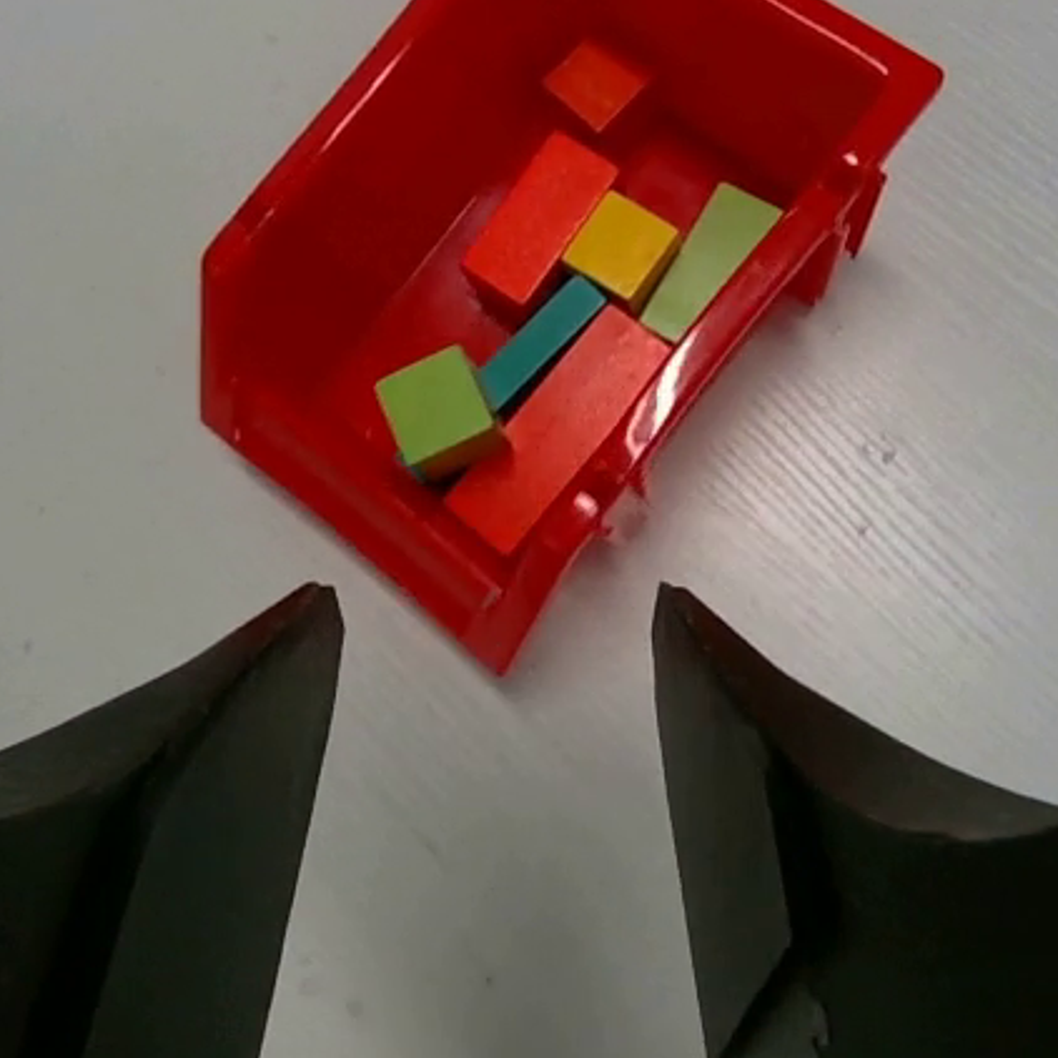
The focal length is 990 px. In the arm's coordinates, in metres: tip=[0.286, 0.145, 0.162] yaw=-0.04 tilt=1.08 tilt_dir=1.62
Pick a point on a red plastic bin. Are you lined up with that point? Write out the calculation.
Red plastic bin: pixel (332, 279)
Where the gripper would land if lowered straight down: (593, 648)
Gap right in the picture ≈ -0.070 m
Gap up in the picture ≈ 0.102 m
Picture right, in the arm's axes = (cos(yaw), sin(yaw)) = (cos(-0.04), sin(-0.04)) = (0.999, -0.040)
Picture up, in the arm's axes = (-sin(yaw), cos(yaw)) = (0.040, 0.999)
Move = gap right × picture right + gap up × picture up = -0.070 × (0.999, -0.040) + 0.102 × (0.040, 0.999) = (-0.066, 0.105) m
Goal = tip + move = (0.286, 0.145) + (-0.066, 0.105) = (0.220, 0.250) m
Length of the move = √((-0.066)² + 0.105²) = 0.124 m
Lined up (within 0.02 m)? 0.124 ≥ 0.02, so no
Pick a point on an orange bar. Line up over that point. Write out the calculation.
Orange bar: pixel (595, 384)
Where the gripper would land if lowered straight down: (593, 648)
Gap right in the picture ≈ 0.004 m
Gap up in the picture ≈ 0.072 m
Picture right, in the arm's axes = (cos(yaw), sin(yaw)) = (cos(-0.04), sin(-0.04)) = (0.999, -0.040)
Picture up, in the arm's axes = (-sin(yaw), cos(yaw)) = (0.040, 0.999)
Move = gap right × picture right + gap up × picture up = 0.004 × (0.999, -0.040) + 0.072 × (0.040, 0.999) = (0.007, 0.072) m
Goal = tip + move = (0.286, 0.145) + (0.007, 0.072) = (0.293, 0.217) m
Length of the move = √(0.007² + 0.072²) = 0.072 m
Lined up to begin with (within 0.02 m)? 0.072 ≥ 0.02, so no
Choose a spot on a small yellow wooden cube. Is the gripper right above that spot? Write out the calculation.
Small yellow wooden cube: pixel (623, 249)
Where the gripper would land if lowered straight down: (593, 648)
Gap right in the picture ≈ 0.013 m
Gap up in the picture ≈ 0.112 m
Picture right, in the arm's axes = (cos(yaw), sin(yaw)) = (cos(-0.04), sin(-0.04)) = (0.999, -0.040)
Picture up, in the arm's axes = (-sin(yaw), cos(yaw)) = (0.040, 0.999)
Move = gap right × picture right + gap up × picture up = 0.013 × (0.999, -0.040) + 0.112 × (0.040, 0.999) = (0.017, 0.111) m
Goal = tip + move = (0.286, 0.145) + (0.017, 0.111) = (0.303, 0.256) m
Length of the move = √(0.017² + 0.111²) = 0.112 m
Lined up (within 0.02 m)? 0.112 ≥ 0.02, so no
